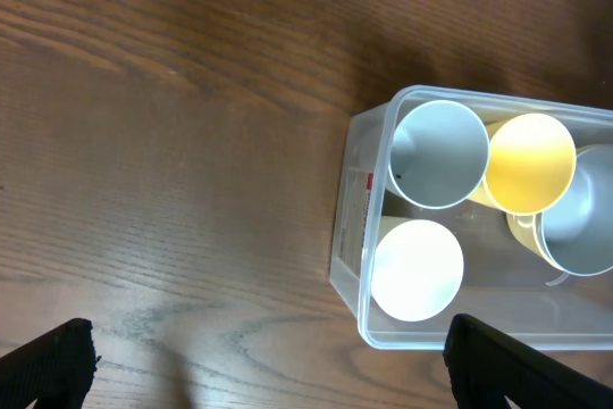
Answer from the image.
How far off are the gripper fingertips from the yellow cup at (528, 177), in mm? 300
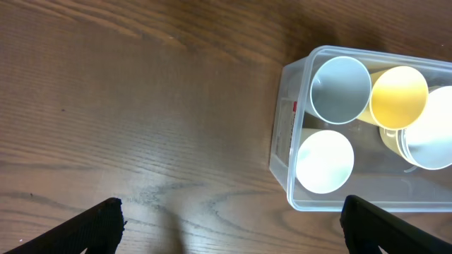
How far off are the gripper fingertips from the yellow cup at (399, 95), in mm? 304
